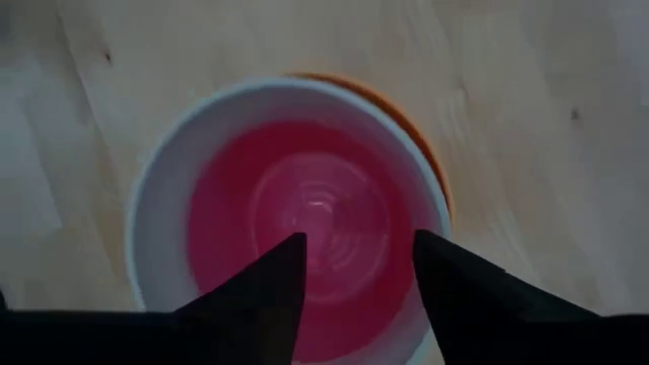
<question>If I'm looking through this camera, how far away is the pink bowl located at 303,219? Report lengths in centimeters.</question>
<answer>Estimated at 20.2 cm.</answer>
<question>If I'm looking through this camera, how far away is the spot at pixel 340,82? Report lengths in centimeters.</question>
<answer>Estimated at 23.6 cm.</answer>
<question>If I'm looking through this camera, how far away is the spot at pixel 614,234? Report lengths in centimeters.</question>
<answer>Estimated at 19.8 cm.</answer>
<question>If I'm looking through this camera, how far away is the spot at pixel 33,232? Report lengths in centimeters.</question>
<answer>Estimated at 33.0 cm.</answer>
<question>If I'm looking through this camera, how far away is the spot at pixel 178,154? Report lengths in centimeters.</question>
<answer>Estimated at 16.4 cm.</answer>
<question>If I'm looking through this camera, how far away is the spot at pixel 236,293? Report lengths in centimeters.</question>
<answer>Estimated at 6.4 cm.</answer>
